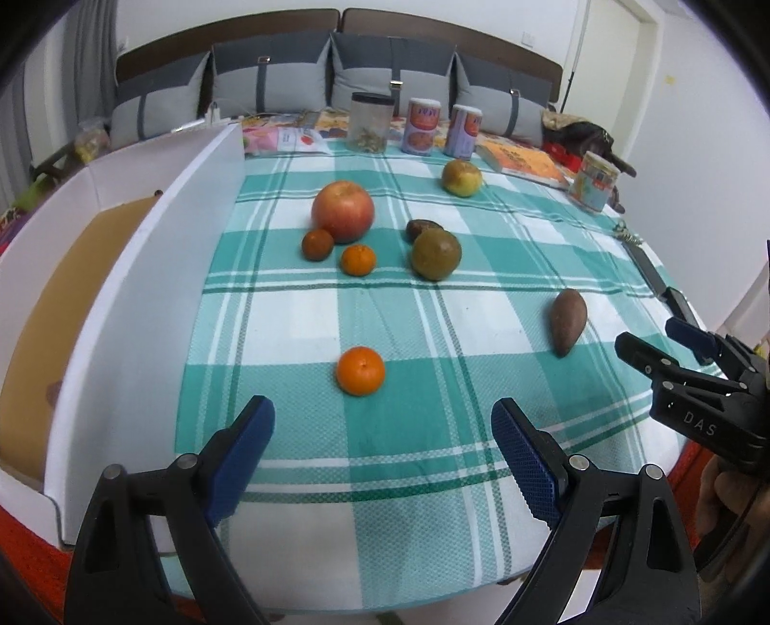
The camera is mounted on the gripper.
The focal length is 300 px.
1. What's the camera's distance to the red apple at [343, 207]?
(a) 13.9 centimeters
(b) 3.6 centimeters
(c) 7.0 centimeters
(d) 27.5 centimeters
d
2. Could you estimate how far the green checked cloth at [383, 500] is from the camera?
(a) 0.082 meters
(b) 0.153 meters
b
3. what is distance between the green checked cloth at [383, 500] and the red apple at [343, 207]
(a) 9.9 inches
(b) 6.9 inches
a
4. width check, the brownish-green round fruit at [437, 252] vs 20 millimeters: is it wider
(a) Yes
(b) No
a
